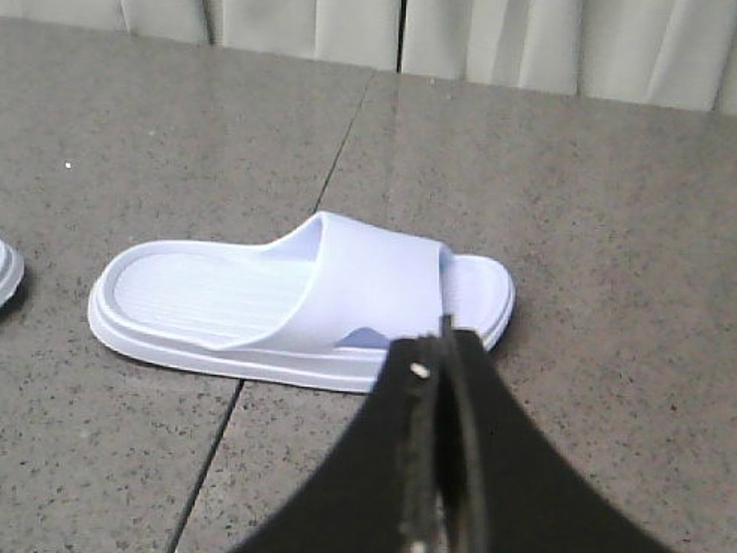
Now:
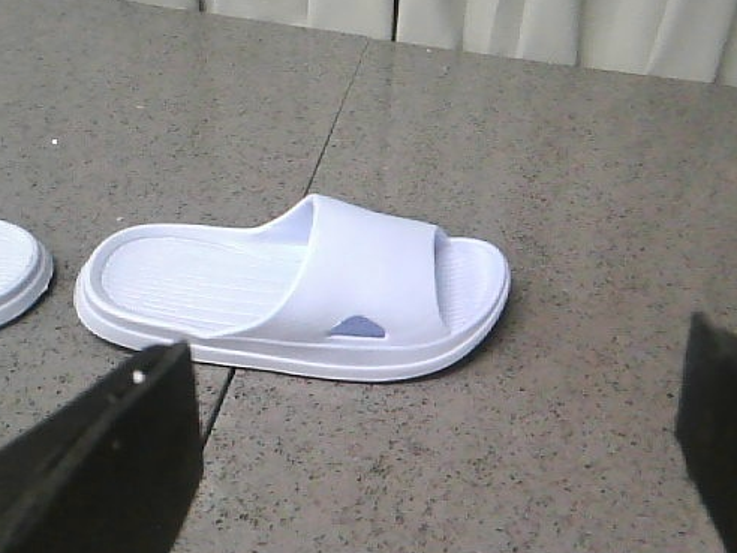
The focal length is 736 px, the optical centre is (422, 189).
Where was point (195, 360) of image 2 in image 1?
[204, 372]
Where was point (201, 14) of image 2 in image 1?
[212, 46]
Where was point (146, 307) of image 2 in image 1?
[157, 320]
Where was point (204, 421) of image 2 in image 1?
[214, 431]
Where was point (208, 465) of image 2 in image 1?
[218, 473]
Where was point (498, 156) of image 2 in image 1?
[501, 180]
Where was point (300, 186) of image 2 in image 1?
[307, 207]
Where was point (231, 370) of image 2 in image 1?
[240, 382]
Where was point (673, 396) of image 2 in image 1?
[676, 408]
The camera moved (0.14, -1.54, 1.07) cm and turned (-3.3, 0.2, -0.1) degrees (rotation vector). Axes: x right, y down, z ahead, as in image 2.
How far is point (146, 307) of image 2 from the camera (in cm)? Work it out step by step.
Same point in image 1: (157, 320)
Lens distortion: small
Without the rotation = (157, 320) rotated by (3.3, -0.2, 0.1) degrees = (156, 276)
Parallax in y = 276 − 307 = -31 px
Pixels from centre = 276 − 189 = 87 px
Depth = (focal length × move down − pixels from centre × move ahead) / parallax = (736 × (-1.54) − 87 × 1.07) / (-31) = (-1133.44 − 93.09) / (-31) = -1226.53 / (-31) = 39.6 cm
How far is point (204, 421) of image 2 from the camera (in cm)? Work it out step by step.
Same point in image 1: (214, 431)
Lens distortion: small
Without the rotation = (214, 431) rotated by (3.3, -0.2, 0.1) degrees = (214, 385)
Parallax in y = 385 − 421 = -36 px
Pixels from centre = 385 − 189 = 196 px
Depth = (focal length × move down − pixels from centre × move ahead) / parallax = (736 × (-1.54) − 196 × 1.07) / (-36) = (-1133.44 − 209.72) / (-36) = -1343.16 / (-36) = 37.3 cm
